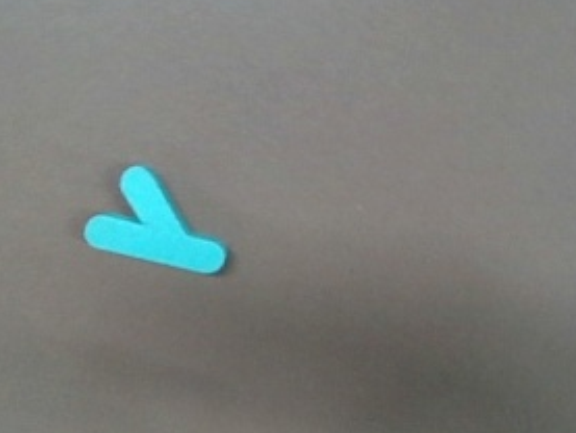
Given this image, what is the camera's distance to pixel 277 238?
0.675ft

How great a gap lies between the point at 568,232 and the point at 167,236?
0.101 metres

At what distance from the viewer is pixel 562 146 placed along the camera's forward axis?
20.3 centimetres

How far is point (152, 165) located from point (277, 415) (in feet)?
0.241

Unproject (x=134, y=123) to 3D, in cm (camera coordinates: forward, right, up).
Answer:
(20.1, -3.9, 2.3)

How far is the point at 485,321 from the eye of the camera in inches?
8.25

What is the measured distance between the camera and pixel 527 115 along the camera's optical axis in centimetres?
20.2

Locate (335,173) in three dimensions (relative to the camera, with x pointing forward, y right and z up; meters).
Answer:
(0.203, 0.012, 0.011)

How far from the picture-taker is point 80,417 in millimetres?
212

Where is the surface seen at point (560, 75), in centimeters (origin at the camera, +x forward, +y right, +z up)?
(20.0, 6.7, 3.4)

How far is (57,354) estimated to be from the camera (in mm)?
210

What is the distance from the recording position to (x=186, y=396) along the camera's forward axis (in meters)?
0.212

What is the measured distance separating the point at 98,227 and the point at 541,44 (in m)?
0.117

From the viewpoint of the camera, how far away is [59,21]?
0.647 ft

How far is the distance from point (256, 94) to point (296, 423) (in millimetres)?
87

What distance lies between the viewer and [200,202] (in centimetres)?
20.4

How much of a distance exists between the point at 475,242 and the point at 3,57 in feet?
0.417

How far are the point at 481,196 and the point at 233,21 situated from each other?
0.247ft
